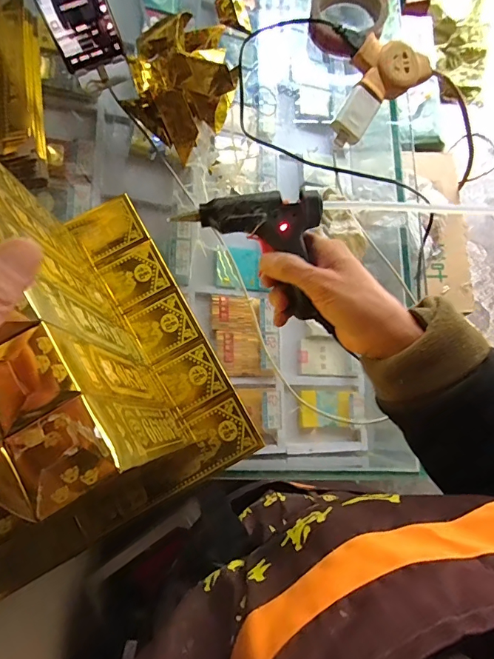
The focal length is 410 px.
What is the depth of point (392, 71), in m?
0.487
